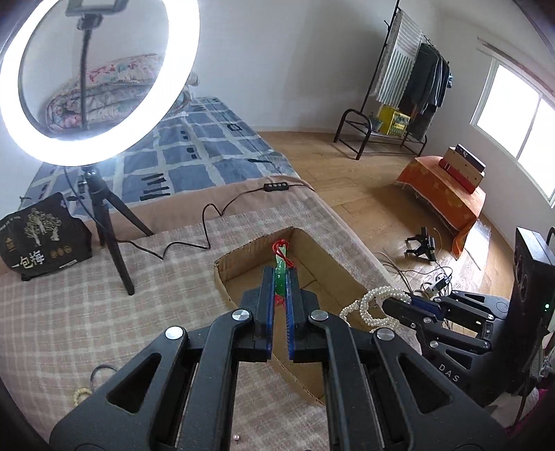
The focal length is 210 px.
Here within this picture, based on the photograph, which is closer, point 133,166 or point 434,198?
point 133,166

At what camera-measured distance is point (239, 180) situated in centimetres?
57.4

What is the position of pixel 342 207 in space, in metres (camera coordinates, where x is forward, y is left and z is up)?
(1.136, -0.350, 0.061)

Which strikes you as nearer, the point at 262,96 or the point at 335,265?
the point at 335,265

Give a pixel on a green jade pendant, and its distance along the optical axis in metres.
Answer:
(280, 277), 0.116 metres

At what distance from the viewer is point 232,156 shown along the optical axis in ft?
2.212

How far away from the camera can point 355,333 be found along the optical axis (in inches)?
2.78

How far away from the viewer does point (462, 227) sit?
1097mm

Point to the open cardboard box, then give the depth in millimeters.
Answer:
(228, 256), 310 millimeters

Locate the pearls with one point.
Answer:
(371, 305)

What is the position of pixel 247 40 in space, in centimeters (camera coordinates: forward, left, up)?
(105.9, 20.8, 120.5)

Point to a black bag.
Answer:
(43,236)

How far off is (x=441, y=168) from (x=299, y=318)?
1.886m

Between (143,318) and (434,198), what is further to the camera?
(434,198)

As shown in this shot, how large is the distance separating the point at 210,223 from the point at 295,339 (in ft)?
1.251

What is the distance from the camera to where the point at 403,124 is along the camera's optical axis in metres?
1.760

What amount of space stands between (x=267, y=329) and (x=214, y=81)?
155.2cm

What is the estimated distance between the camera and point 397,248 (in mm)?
993

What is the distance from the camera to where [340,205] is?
1.149m

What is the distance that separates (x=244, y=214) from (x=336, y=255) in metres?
0.213

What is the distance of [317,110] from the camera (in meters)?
1.777
